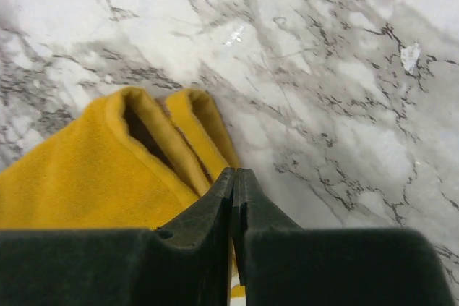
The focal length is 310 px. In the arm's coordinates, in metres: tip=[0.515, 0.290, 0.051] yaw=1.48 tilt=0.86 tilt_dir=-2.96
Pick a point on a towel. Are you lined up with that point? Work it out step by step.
Towel: pixel (126, 166)
Where the gripper would land if it went straight down: (253, 164)
Gap right in the image: about -0.071 m
Gap up in the image: about -0.002 m
Image right, in the arm's axes = (cos(yaw), sin(yaw)) = (cos(1.48), sin(1.48)) = (0.091, 0.996)
Image up, in the arm's axes = (-sin(yaw), cos(yaw)) = (-0.996, 0.091)
Move = gap right * image right + gap up * image up = -0.071 * (0.091, 0.996) + (-0.002) * (-0.996, 0.091) = (-0.004, -0.071) m
New position = tip + move = (0.515, 0.290) + (-0.004, -0.071) = (0.511, 0.219) m
Length of the move = sqrt((-0.004)^2 + (-0.071)^2) = 0.071 m
Lined up (within 0.02 m)? 0.071 >= 0.02, so no
